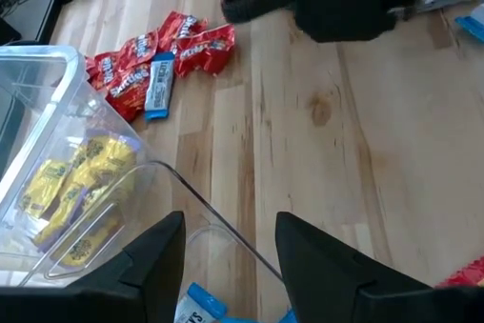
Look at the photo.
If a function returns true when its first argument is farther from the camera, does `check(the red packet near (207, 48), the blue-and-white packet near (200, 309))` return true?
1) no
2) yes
2
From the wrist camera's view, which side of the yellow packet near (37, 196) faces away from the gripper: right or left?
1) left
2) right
1
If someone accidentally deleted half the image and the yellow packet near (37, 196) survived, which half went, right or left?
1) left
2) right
2
